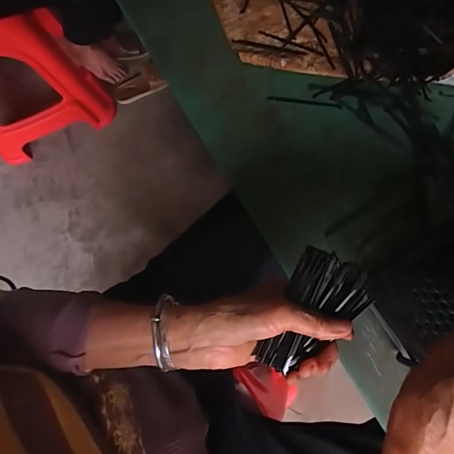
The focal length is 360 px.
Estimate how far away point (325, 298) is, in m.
0.311
